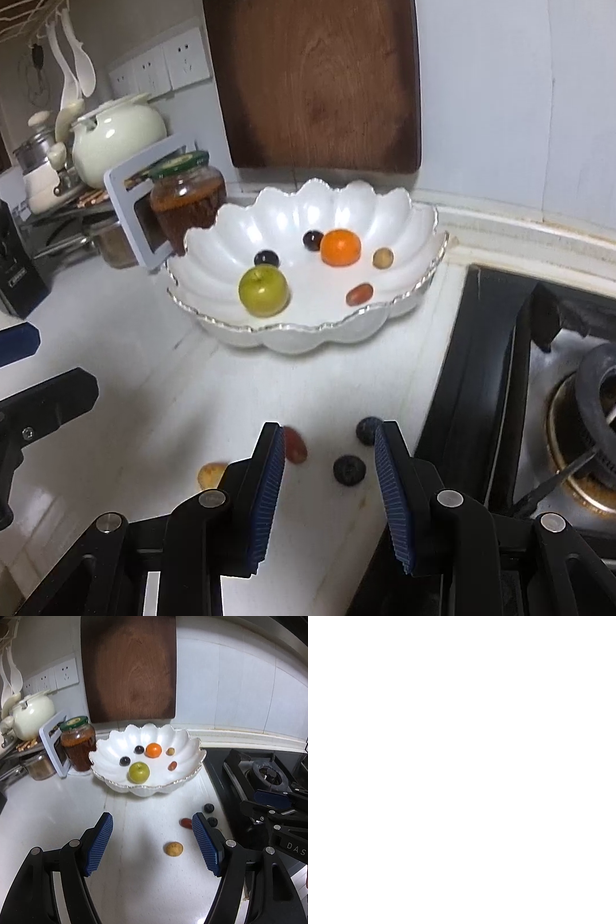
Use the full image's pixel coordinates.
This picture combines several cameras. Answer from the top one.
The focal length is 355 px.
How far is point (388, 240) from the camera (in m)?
0.400
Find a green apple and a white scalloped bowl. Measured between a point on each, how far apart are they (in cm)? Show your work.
Green apple: at (262, 291), depth ≈ 31.5 cm
White scalloped bowl: at (400, 211), depth ≈ 38.8 cm
Offset in the image plane ≈ 17.7 cm
Depth offset = 38.8 − 31.5 = 7.3 cm
Straight-line distance = √(offset in the image plane² + depth offset²) = √(17.7² + 7.3²) = 19.1 cm
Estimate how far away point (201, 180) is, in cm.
38.1
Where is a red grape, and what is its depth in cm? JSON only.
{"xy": [294, 445], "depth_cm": 23.5}
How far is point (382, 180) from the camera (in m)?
0.416
